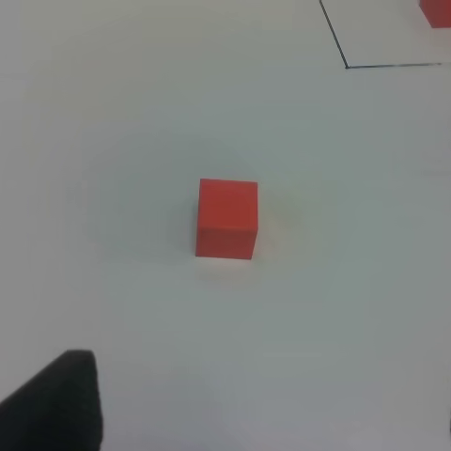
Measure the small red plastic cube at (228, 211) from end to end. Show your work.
Physical span ≈ 5.4 cm
Opposite edges: (225, 258), (230, 181)
Span in pixels = sqrt((230 - 225)^2 + (258 - 181)^2) = 77 px
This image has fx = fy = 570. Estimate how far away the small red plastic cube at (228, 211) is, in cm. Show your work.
Depth = focal length * physical span / span in pixels = 570 * 5.4 / 77 = 40.0 cm
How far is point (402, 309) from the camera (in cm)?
39.9
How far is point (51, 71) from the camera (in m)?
0.481
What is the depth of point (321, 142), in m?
0.479
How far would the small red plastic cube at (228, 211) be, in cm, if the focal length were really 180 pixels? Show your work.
Depth = focal length * physical span / span in pixels = 180 * 5.4 / 77 = 12.6 cm
